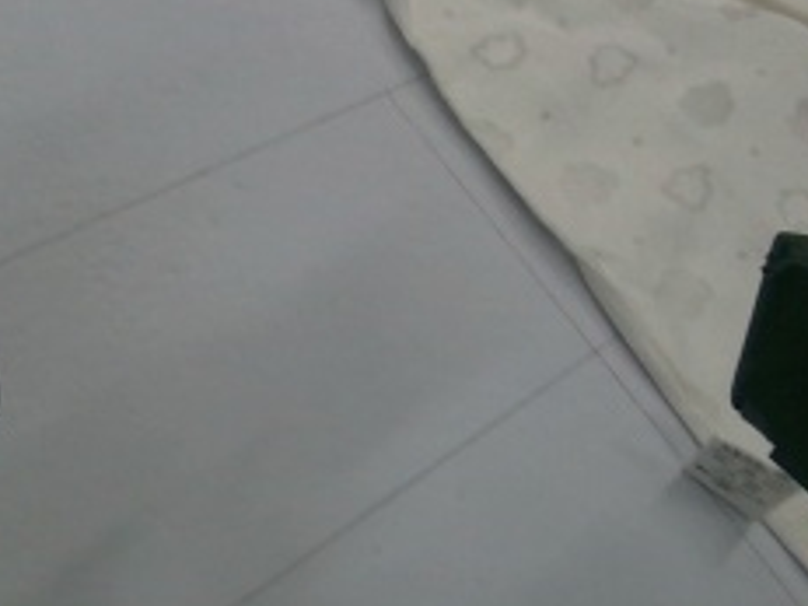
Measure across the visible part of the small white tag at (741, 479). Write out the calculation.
Actual size ≈ 2.0 cm
Edges: (701, 453), (779, 505)
Size in the image = √((779 − 701)² + (505 − 453)²) = 94 px
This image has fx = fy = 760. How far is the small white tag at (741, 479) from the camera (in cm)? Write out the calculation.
Distance from the camera = focal length × actual size ÷ size in the image = 760 × 2.0 ÷ 94 = 16.2 cm
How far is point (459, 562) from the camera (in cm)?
16.5
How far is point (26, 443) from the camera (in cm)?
15.9
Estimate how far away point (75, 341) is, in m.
0.170
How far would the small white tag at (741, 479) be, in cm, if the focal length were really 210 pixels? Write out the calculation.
Distance from the camera = focal length × actual size ÷ size in the image = 210 × 2.0 ÷ 94 = 4.5 cm
